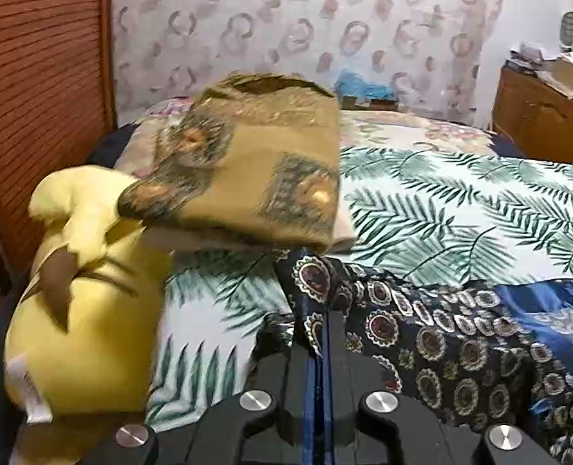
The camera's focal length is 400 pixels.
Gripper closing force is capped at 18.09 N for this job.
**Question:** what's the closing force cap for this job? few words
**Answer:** 18.09 N

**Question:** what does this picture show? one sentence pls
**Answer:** A gripper is in front of a bed with a leaf-print sheet, a brown patterned pillow, a yellow stuffed item and a dark cloth with a ring pattern.

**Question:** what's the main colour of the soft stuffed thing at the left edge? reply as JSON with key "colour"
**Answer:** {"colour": "yellow"}

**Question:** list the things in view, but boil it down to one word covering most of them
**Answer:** Bedding

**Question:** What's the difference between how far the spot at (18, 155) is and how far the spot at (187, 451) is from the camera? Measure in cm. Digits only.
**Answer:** 63.7

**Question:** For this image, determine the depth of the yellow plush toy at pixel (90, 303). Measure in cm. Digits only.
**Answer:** 37.7

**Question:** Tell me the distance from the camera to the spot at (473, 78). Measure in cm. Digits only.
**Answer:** 203.6

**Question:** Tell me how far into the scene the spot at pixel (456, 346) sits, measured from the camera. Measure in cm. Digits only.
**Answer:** 13.5

